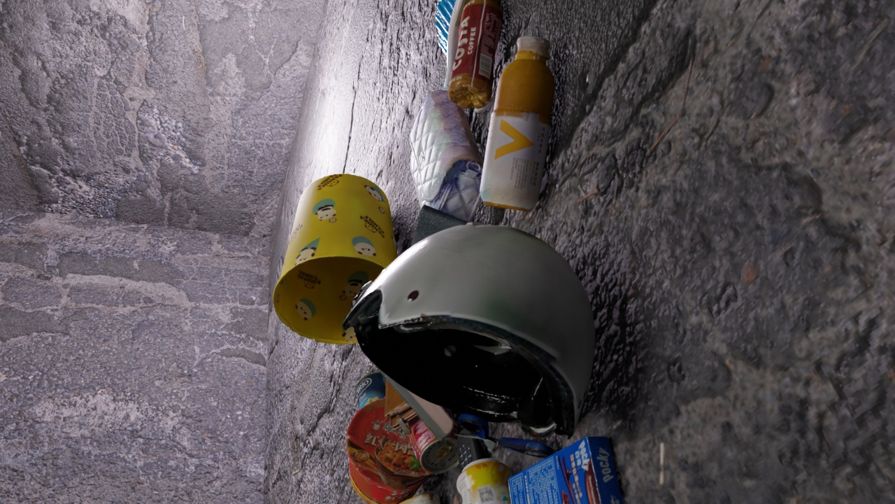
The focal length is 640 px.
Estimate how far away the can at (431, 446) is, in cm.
85.9
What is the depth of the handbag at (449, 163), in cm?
93.0
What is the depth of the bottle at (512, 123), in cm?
71.9
